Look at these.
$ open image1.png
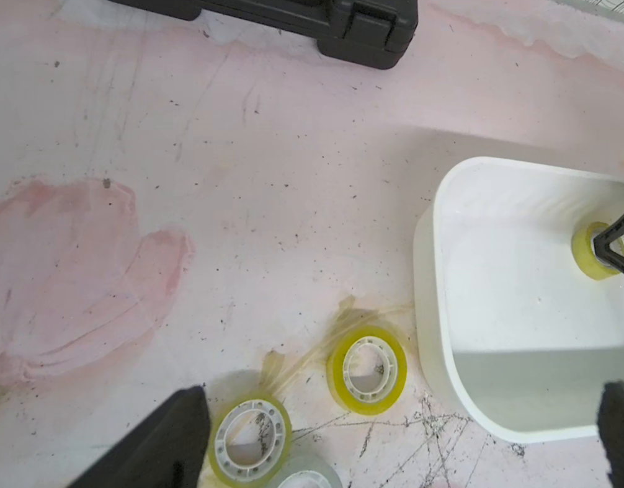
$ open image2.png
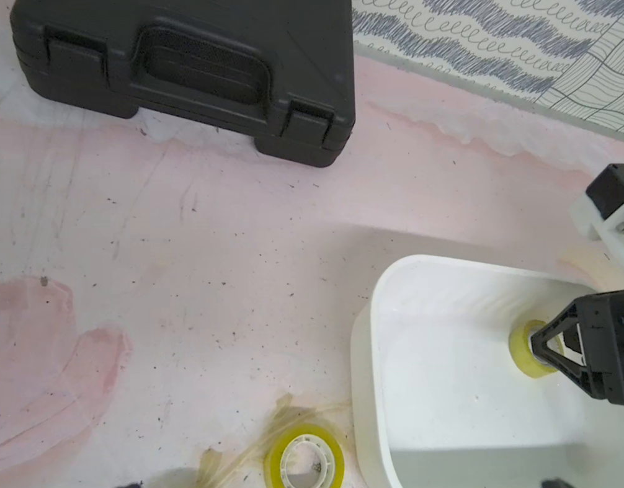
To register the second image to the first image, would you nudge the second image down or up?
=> Up
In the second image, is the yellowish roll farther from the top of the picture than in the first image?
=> Yes
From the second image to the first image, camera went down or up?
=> Down
